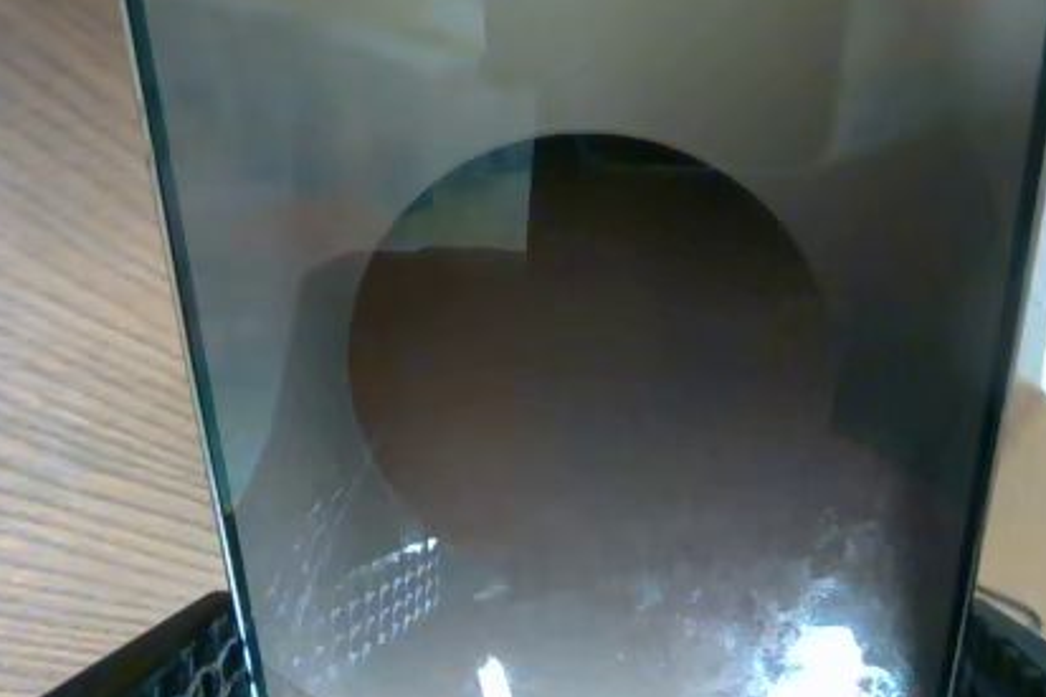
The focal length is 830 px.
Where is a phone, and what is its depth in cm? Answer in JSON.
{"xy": [598, 150], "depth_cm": 7.2}
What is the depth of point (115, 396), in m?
0.17
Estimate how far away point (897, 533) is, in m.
0.08
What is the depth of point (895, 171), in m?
0.07
